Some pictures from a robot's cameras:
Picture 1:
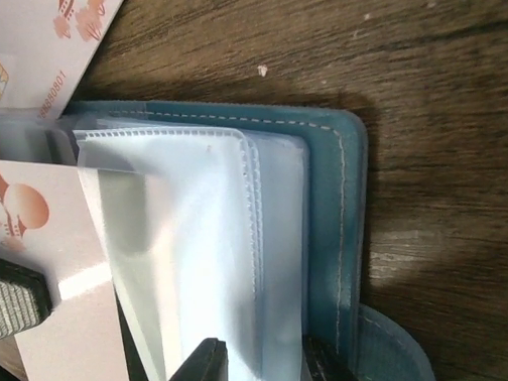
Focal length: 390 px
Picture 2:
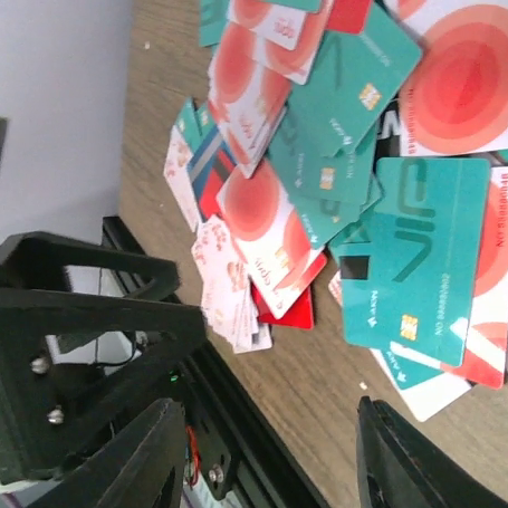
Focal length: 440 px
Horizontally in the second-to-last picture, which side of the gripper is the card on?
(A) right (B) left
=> (B)
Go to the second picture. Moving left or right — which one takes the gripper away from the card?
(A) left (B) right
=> (A)
